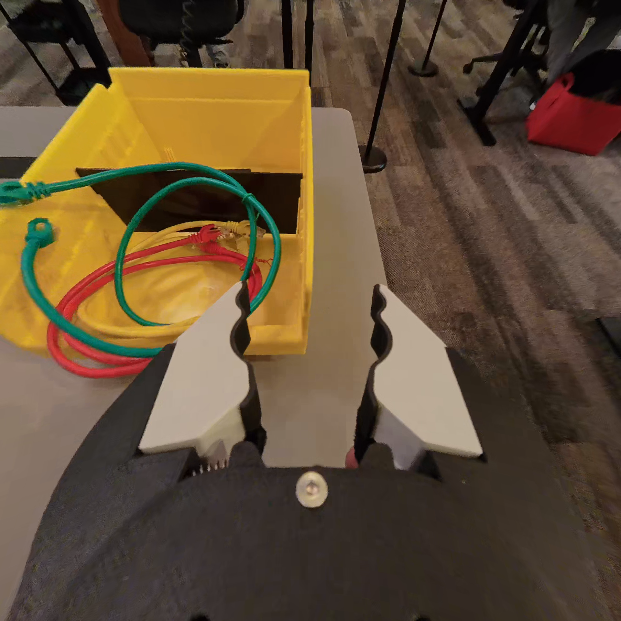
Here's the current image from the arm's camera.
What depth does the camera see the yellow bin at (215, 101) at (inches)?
11.7 inches
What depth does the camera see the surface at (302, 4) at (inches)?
114.4 inches
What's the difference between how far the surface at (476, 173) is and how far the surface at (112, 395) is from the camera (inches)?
52.3 inches
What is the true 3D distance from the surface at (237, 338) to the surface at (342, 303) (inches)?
7.0 inches
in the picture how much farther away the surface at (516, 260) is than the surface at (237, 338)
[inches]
44.8 inches
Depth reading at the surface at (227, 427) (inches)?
2.6 inches
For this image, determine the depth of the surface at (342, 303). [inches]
10.4 inches
